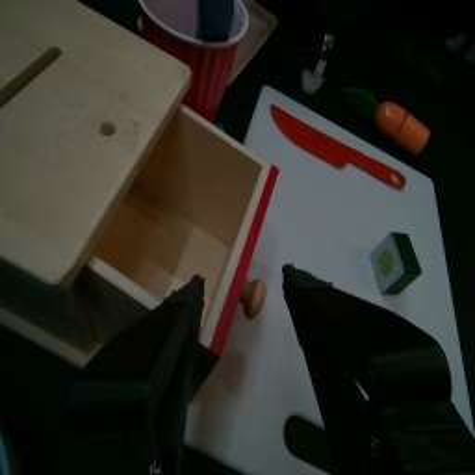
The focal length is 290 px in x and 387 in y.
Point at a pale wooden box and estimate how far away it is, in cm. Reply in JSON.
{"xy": [114, 193], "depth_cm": 13.4}
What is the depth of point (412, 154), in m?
0.40
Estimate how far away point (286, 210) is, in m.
0.30
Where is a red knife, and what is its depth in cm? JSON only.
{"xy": [301, 134], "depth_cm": 35.3}
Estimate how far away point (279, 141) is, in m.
0.34
